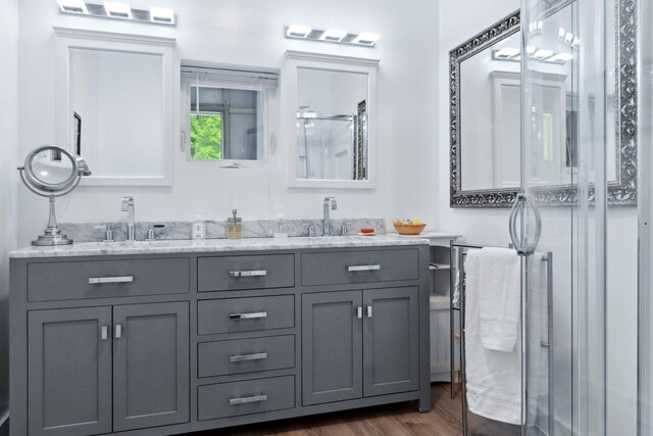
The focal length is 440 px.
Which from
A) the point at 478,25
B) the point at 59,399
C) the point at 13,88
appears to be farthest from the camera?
the point at 478,25

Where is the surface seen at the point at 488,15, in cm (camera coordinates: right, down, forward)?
(88, -110, 239)

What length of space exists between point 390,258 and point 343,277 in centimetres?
26

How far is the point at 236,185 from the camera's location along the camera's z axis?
8.07ft

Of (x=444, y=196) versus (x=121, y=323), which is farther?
(x=444, y=196)

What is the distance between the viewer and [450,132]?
2.73 meters

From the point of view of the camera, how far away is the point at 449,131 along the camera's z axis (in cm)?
274

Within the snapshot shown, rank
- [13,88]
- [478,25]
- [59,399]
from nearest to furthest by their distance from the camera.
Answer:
[59,399]
[13,88]
[478,25]

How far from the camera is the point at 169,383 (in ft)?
6.05

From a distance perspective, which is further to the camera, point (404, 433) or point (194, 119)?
point (194, 119)

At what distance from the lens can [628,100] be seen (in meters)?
0.89

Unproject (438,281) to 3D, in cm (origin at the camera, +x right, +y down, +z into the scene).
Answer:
(70, 39, 272)

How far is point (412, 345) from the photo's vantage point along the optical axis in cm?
217

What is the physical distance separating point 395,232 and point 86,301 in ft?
5.69

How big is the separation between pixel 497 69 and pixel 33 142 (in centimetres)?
239

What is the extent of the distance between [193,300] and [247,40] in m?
1.50

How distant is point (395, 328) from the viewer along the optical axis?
2.15 m

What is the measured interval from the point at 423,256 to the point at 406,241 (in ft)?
0.41

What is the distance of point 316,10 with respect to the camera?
263 cm

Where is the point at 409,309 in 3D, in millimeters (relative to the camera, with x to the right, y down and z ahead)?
(412, 455, 2170)

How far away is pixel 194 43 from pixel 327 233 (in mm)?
1285

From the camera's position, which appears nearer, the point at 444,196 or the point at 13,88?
the point at 13,88

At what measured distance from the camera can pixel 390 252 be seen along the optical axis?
84.5 inches
